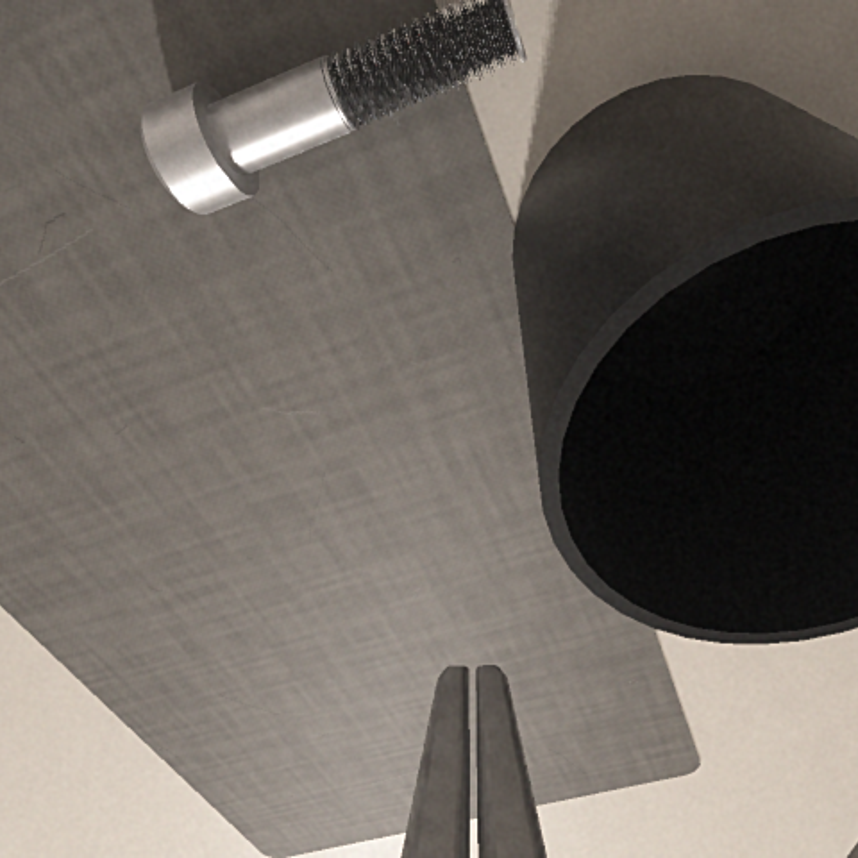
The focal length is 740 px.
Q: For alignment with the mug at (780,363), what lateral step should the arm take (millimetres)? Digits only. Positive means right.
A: 80
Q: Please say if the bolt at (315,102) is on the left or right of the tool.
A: left
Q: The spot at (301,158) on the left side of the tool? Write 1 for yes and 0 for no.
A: 1
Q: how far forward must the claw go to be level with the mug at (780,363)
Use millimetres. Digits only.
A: 103
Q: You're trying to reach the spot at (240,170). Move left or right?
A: left
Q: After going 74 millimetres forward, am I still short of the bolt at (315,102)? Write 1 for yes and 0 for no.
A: 1
